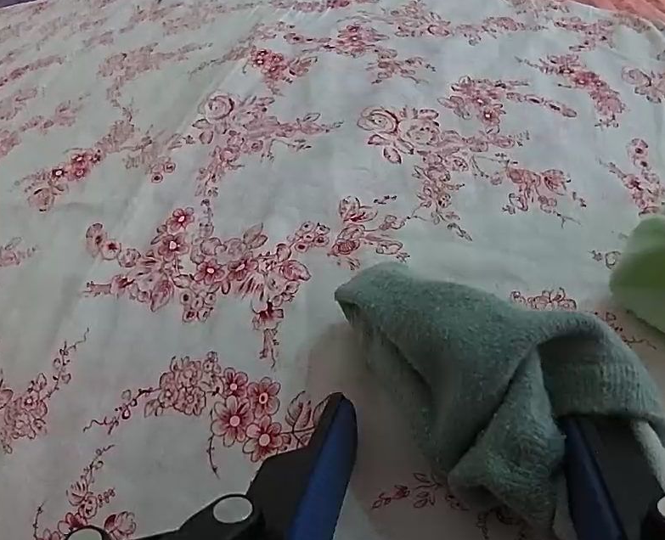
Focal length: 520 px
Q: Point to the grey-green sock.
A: (502,381)
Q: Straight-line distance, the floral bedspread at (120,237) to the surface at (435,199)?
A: 11.6 cm
